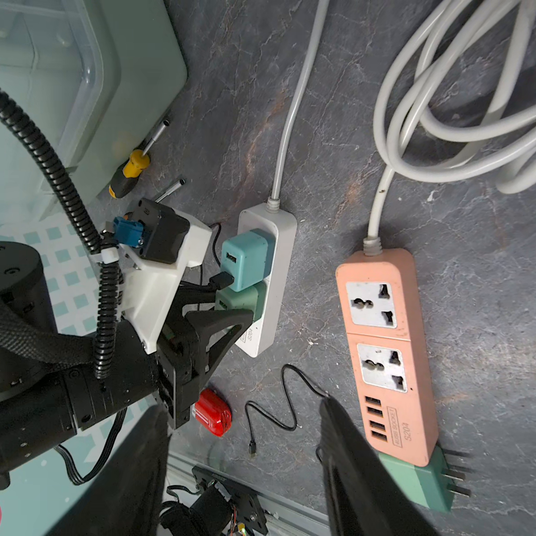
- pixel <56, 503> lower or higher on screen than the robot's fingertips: Lower.
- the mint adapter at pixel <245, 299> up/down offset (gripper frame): Down by 7 cm.
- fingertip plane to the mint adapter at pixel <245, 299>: 18 cm.
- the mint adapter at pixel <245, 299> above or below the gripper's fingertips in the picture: Above.
